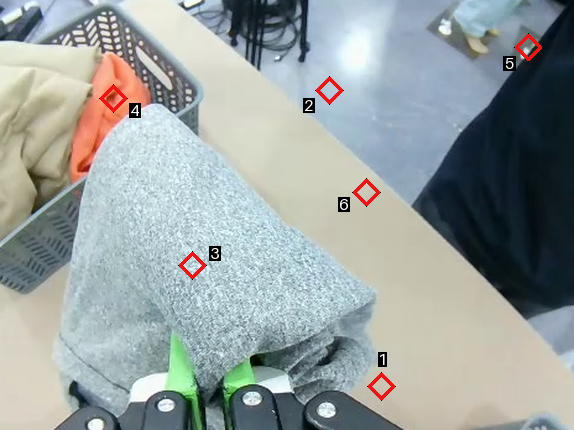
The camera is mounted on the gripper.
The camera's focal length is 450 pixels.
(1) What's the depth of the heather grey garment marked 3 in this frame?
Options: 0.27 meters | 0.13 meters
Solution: 0.13 meters
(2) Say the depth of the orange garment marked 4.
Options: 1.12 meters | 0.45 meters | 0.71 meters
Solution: 0.45 meters
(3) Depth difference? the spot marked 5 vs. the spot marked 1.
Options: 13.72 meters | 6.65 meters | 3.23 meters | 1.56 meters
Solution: 1.56 meters
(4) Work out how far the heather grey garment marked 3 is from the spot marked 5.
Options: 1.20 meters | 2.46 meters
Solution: 2.46 meters
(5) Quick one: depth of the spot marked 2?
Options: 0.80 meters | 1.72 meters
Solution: 1.72 meters
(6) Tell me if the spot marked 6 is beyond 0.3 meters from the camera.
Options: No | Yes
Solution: Yes
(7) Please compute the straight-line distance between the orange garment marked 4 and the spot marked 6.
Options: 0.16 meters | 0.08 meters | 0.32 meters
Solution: 0.32 meters
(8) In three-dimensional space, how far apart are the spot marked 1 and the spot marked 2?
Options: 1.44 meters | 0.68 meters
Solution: 1.44 meters
